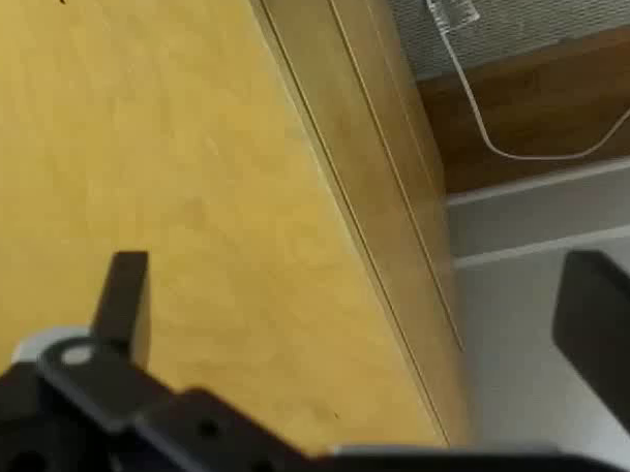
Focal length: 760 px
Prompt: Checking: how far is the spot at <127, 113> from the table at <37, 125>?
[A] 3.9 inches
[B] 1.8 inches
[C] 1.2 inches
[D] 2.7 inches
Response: [D]

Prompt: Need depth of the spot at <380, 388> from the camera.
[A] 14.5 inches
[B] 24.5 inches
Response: [B]

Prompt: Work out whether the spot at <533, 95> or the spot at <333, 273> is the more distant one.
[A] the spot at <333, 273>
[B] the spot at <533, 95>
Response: [B]

